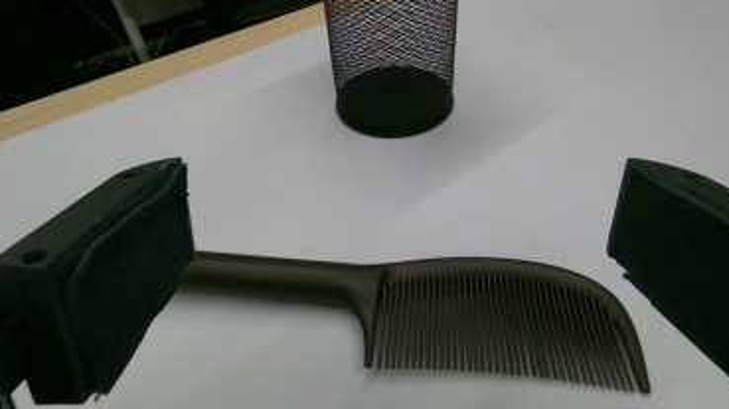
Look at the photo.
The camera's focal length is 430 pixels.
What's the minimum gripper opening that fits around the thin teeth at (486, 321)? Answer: 40 millimetres, roughly.
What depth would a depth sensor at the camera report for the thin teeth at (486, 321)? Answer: Its depth is about 176 millimetres.
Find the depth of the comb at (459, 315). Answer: The depth is 177 millimetres.
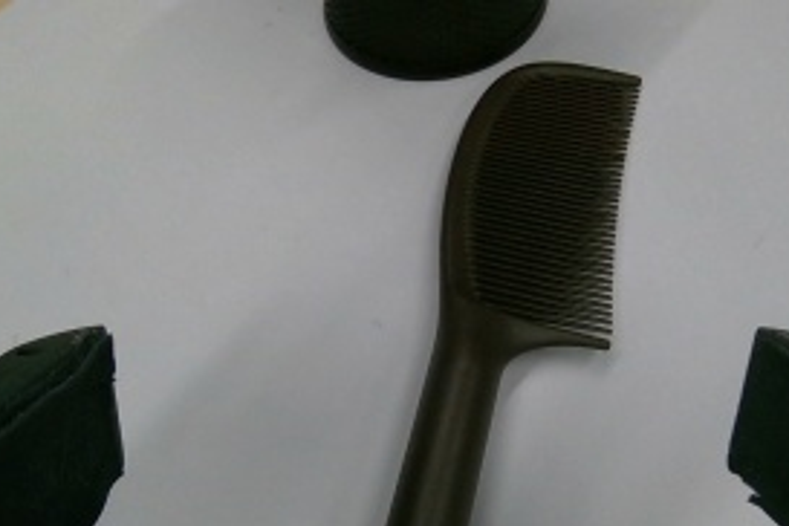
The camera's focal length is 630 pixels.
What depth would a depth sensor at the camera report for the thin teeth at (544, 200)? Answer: Its depth is about 188 millimetres.
